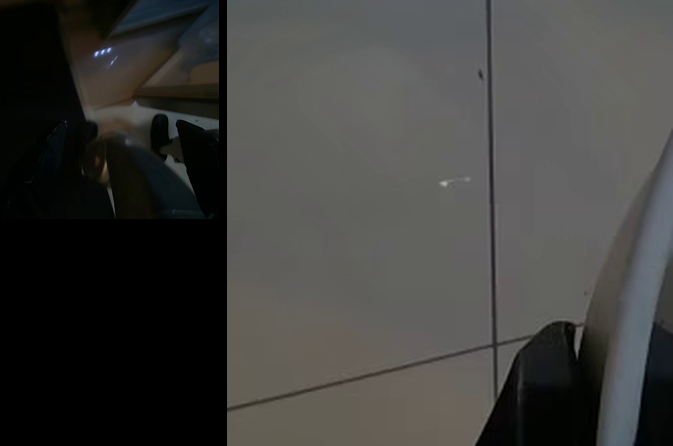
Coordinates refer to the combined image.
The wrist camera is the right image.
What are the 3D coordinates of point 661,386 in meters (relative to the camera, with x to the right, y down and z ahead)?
(0.021, 0.016, 0.079)

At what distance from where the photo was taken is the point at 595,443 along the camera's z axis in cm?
7.8

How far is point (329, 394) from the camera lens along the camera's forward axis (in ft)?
2.41

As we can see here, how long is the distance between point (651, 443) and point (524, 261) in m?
0.69

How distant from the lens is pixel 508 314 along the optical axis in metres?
0.78

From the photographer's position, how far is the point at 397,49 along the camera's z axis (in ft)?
2.12

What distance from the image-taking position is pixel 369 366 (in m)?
0.74

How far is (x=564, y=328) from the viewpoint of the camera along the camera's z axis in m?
0.09

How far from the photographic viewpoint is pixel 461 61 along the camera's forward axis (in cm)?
66.7

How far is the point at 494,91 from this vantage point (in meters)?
0.69

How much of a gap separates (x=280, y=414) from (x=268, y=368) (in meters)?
0.05

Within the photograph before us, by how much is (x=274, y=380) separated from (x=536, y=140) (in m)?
0.30

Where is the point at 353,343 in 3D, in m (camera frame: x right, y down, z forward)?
(-0.083, 0.104, 0.727)

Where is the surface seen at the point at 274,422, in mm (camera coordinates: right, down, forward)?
(-149, 171, 726)

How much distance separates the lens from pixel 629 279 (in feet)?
0.26

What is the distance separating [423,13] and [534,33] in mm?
98
